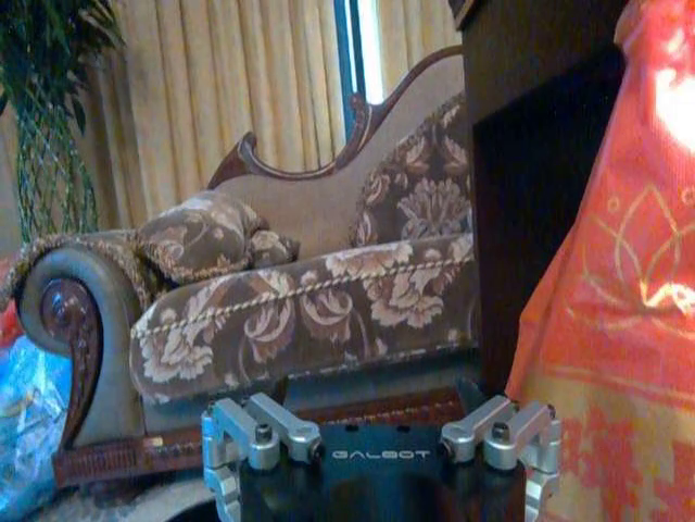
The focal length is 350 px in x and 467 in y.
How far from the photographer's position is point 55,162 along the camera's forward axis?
5.758 feet

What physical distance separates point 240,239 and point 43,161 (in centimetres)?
129.4

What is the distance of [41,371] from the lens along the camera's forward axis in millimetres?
1080

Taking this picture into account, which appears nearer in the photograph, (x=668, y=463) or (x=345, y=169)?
(x=668, y=463)

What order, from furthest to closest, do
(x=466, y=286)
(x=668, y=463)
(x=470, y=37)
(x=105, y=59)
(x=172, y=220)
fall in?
(x=105, y=59), (x=172, y=220), (x=466, y=286), (x=470, y=37), (x=668, y=463)

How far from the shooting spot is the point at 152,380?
903 mm

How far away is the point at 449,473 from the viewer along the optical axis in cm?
12.3

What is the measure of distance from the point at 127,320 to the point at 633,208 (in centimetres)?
111.6

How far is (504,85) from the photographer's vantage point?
454 mm

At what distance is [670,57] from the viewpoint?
0.596 feet

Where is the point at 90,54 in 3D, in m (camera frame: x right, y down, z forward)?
(-1.411, -0.865, 1.897)

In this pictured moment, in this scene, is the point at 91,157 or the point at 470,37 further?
the point at 91,157

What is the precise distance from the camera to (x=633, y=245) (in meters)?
0.180

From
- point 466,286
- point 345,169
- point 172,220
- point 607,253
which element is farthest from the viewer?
point 345,169

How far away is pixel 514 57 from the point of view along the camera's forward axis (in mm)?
422

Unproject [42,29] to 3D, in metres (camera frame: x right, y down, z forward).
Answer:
(-1.427, -0.826, 1.627)

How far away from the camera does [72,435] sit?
990 millimetres

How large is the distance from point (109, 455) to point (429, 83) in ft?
5.764

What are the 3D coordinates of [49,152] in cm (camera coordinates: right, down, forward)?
(-149.0, -42.7, 173.0)

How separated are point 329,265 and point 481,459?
32.23 inches

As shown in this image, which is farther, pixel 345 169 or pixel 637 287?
pixel 345 169

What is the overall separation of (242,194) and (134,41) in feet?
4.216

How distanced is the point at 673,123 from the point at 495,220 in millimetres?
397
